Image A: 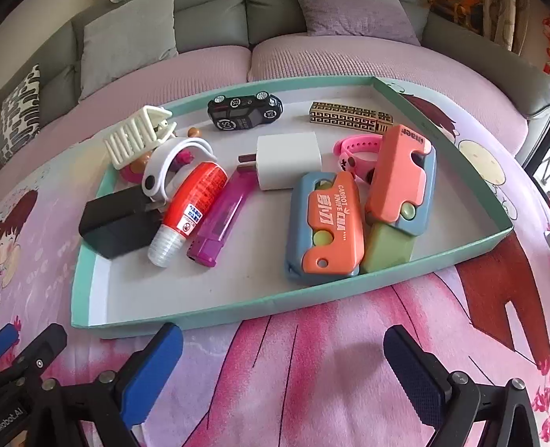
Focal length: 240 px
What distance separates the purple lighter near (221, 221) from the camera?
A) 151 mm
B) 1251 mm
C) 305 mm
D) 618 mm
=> A) 151 mm
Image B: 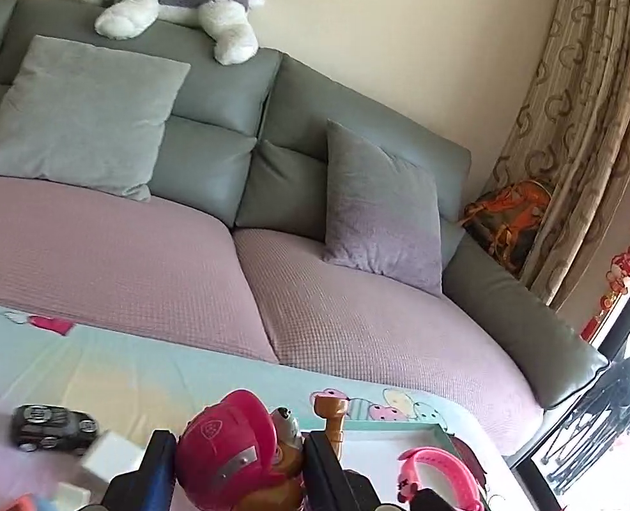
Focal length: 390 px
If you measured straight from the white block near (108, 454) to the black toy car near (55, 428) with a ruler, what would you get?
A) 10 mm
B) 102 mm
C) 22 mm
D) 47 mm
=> D) 47 mm
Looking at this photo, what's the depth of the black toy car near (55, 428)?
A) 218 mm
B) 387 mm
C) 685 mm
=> A) 218 mm
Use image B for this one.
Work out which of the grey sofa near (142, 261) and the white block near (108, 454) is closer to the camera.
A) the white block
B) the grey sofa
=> A) the white block
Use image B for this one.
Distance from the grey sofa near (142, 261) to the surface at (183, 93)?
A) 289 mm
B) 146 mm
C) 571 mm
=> C) 571 mm
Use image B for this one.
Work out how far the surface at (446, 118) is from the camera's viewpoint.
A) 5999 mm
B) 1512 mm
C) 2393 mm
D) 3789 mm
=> B) 1512 mm
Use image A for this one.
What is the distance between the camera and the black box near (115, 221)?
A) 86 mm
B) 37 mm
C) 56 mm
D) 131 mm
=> D) 131 mm
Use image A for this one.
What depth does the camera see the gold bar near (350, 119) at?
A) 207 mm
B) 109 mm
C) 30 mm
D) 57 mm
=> A) 207 mm
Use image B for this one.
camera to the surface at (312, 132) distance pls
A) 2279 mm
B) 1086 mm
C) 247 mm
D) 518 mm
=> B) 1086 mm
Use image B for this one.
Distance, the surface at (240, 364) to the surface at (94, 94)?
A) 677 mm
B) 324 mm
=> A) 677 mm
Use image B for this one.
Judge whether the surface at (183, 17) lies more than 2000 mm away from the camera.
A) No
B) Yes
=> A) No
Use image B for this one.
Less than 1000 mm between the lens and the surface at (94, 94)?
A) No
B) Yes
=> B) Yes
